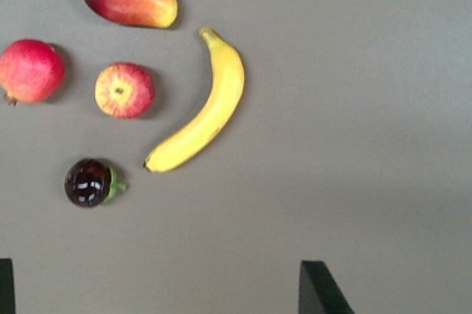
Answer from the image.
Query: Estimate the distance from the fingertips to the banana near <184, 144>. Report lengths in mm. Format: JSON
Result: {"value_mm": 422}
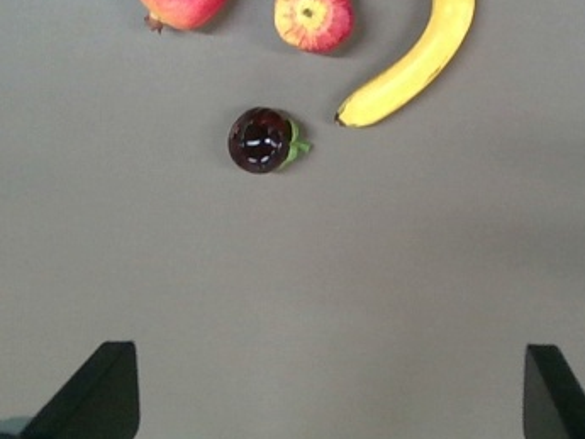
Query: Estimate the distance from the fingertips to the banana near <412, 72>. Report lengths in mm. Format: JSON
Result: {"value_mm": 443}
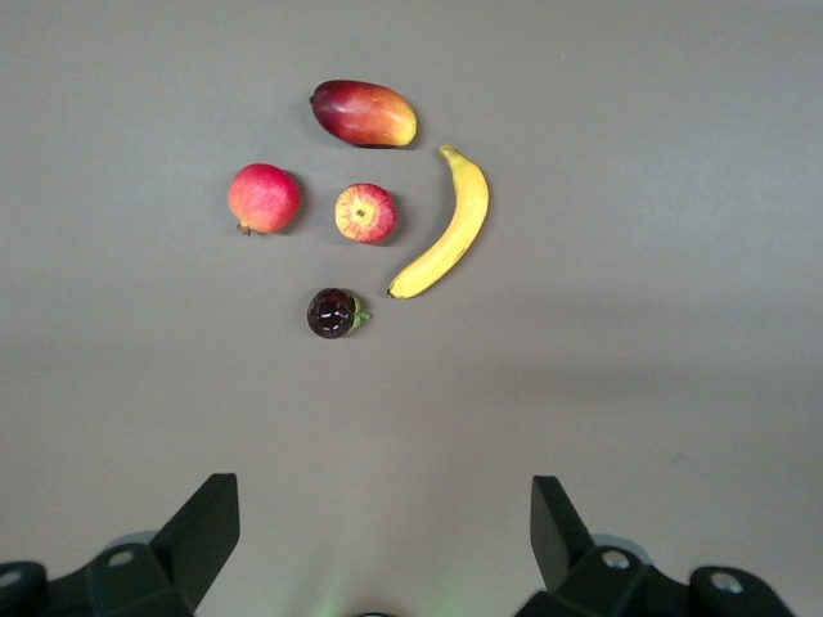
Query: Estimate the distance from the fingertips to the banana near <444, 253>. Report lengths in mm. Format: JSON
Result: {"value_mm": 440}
